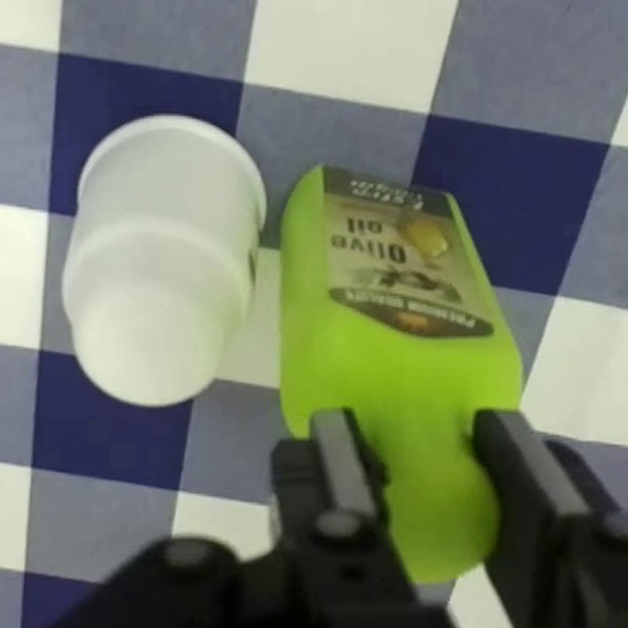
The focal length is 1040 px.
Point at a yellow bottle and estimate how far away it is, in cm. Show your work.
Position in the image: (396, 340)
Opposite edges: (280, 373), (522, 376)
Span in pixels = sqrt((522 - 280)^2 + (376 - 373)^2) = 242 px
Actual span: about 4.1 cm
Depth = focal length * actual span / span in pixels = 1040 * 4.1 / 242 = 17.6 cm
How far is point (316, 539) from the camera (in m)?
0.127
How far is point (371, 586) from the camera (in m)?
0.116
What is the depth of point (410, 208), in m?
0.226
